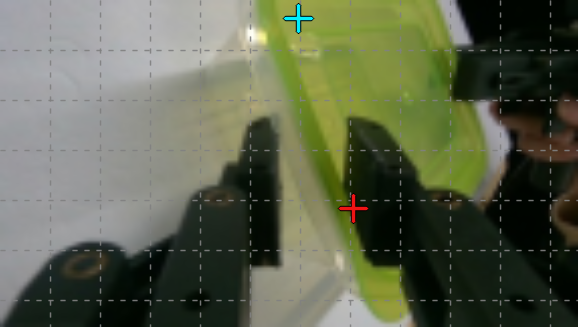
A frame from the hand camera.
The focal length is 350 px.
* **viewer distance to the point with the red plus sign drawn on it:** 0.088 m
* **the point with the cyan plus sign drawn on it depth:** 0.122 m
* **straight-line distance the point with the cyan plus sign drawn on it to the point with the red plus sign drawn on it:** 0.072 m
